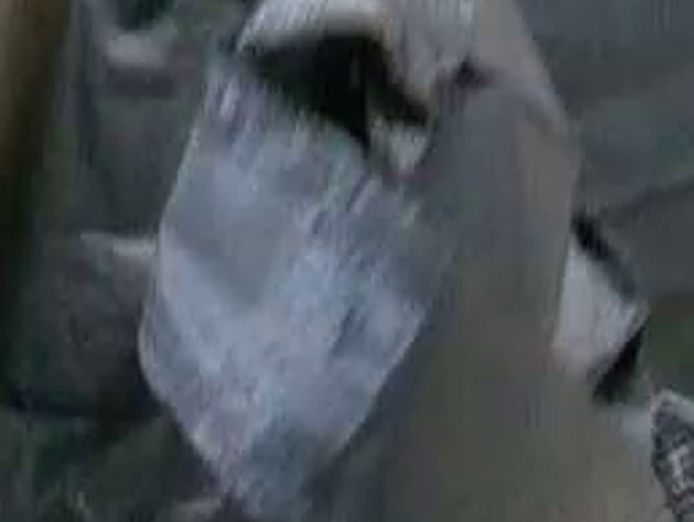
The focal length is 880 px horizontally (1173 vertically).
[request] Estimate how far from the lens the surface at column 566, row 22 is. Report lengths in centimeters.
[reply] 24.2 cm
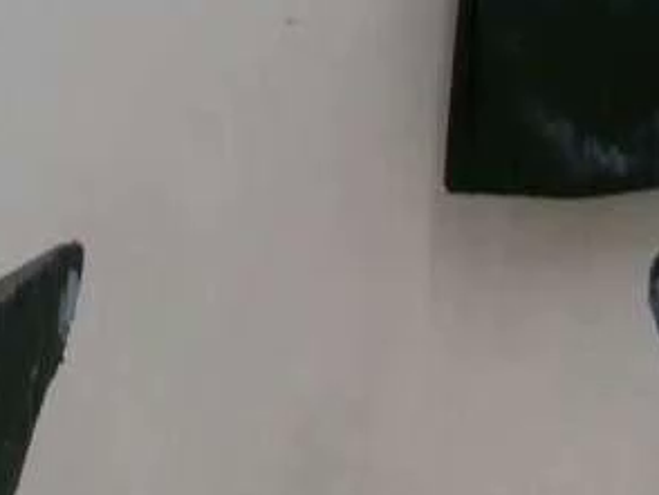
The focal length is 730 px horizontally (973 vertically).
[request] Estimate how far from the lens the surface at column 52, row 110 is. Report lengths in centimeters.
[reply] 51.5 cm
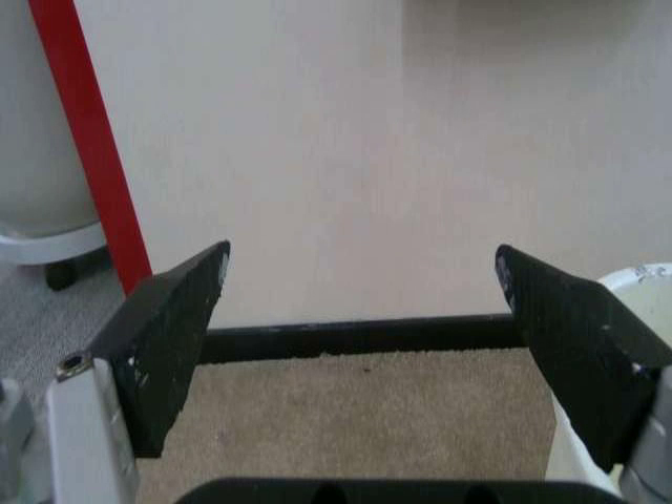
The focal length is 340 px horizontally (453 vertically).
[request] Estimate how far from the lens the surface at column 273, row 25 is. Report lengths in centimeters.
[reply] 39.9 cm
